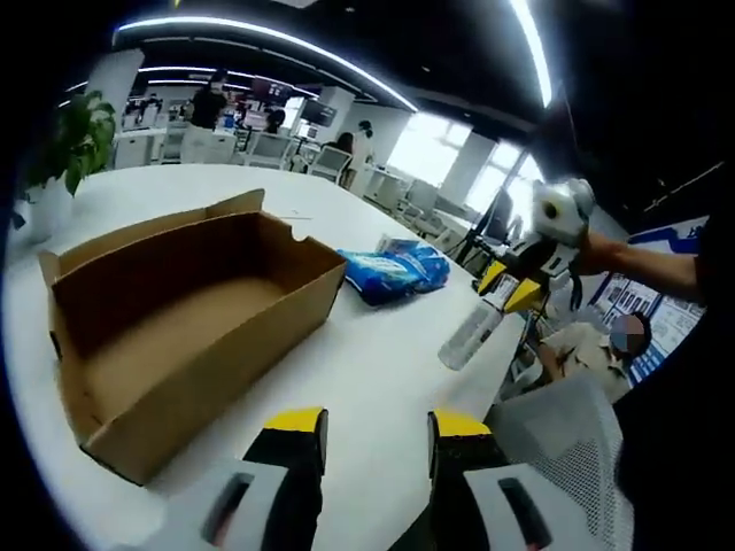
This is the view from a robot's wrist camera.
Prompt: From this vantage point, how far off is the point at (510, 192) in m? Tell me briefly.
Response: It's about 0.894 m away.

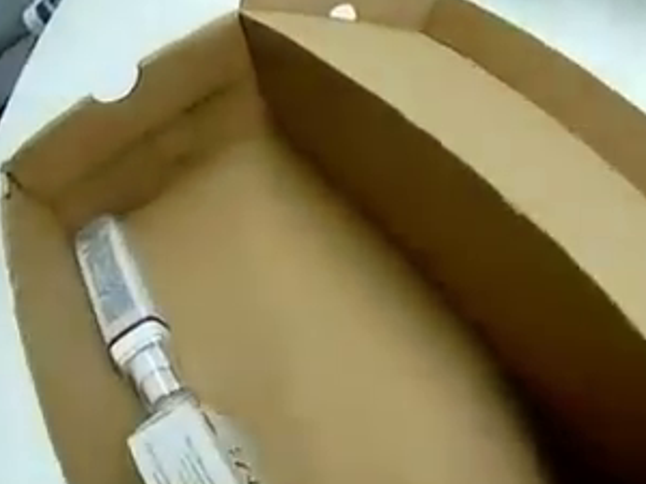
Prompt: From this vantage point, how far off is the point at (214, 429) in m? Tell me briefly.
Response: It's about 0.138 m away.

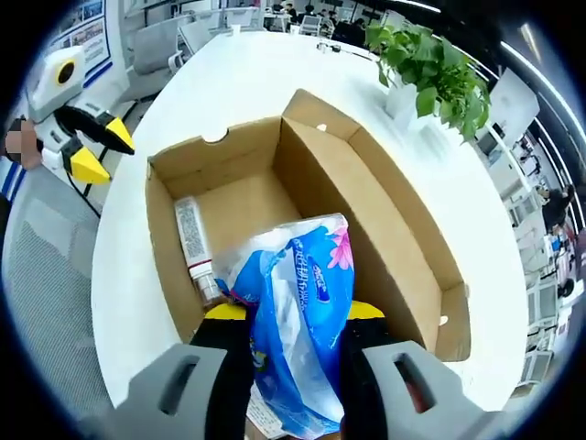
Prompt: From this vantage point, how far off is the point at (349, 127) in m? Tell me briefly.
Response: It's about 0.269 m away.

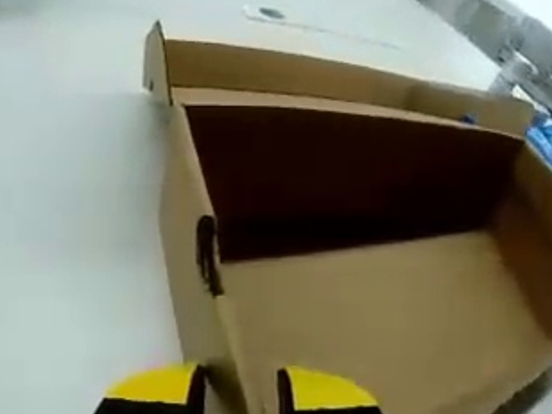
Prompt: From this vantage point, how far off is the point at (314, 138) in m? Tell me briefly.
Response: It's about 0.183 m away.

